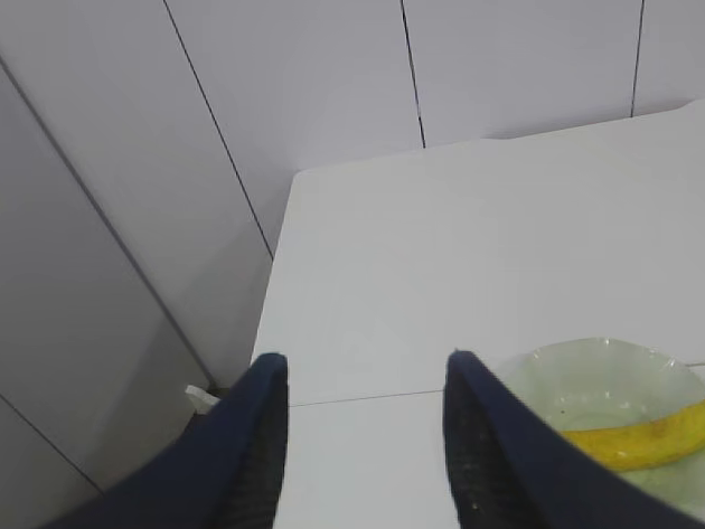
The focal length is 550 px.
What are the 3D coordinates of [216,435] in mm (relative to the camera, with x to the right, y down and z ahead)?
(-21, 26, 86)

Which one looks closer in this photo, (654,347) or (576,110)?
(654,347)

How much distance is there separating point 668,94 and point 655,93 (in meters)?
0.024

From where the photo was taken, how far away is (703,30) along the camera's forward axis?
0.936 m

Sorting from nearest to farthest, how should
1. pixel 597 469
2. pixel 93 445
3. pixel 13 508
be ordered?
pixel 597 469, pixel 13 508, pixel 93 445

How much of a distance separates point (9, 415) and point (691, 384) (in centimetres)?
105.6

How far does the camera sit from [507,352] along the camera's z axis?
68.8cm

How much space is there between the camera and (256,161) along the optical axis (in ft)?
3.763

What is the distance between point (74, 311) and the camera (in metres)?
1.155

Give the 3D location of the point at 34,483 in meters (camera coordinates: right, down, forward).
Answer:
(-0.585, 0.403, 1.037)

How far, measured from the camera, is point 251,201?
121.4 centimetres

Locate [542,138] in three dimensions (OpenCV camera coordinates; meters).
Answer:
(0.359, -0.240, 1.038)

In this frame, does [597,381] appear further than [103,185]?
No

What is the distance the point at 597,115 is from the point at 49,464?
4.063 ft

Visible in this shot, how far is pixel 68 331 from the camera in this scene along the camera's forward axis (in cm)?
113.8

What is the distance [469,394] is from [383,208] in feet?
2.920

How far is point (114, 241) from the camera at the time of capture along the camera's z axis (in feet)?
4.208

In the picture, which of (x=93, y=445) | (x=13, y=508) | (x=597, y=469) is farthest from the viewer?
(x=93, y=445)

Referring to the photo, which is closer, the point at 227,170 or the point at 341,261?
the point at 341,261

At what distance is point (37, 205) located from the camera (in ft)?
3.574

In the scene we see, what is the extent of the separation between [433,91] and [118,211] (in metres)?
0.749

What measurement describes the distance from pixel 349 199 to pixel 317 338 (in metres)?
0.338

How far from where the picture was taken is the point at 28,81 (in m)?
1.066
